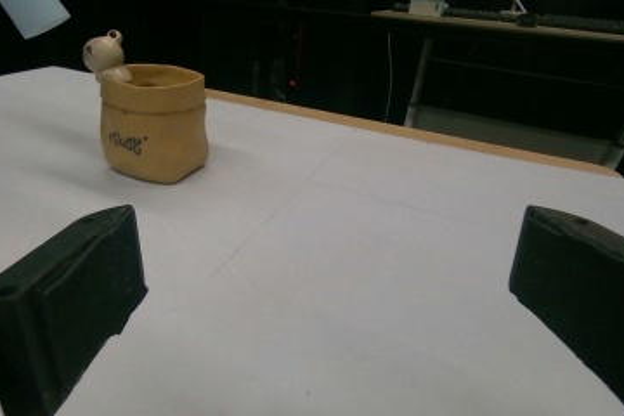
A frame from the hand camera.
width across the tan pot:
8 cm
